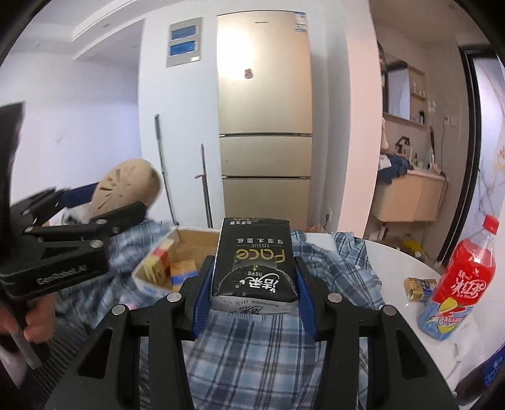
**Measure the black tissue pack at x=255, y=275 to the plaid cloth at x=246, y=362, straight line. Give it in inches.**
around 7.8 in

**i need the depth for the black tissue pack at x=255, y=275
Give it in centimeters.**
around 10.0 cm

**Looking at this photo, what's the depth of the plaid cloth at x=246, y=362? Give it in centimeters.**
around 20.2 cm

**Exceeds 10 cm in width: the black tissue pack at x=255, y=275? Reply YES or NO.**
NO

